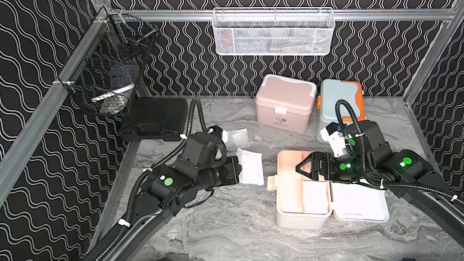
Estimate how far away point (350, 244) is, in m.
0.846
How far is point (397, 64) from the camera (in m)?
1.132
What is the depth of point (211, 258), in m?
0.823
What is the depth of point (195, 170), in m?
0.538
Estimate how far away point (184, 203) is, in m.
0.518
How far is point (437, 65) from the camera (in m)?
1.077
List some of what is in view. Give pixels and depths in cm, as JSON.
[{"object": "black plastic tool case", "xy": [164, 118], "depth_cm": 109.2}]
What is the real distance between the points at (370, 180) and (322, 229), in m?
0.392
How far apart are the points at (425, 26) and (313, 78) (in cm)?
44.8
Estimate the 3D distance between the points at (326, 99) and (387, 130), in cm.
30.4
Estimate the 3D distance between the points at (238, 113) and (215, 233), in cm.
50.0
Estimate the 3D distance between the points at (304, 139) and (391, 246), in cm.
46.1
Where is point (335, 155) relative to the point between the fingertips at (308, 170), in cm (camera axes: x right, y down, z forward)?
5.3, -4.8, -7.5
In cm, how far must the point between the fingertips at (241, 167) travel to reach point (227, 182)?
10.4
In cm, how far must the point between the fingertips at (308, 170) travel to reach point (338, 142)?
11.8
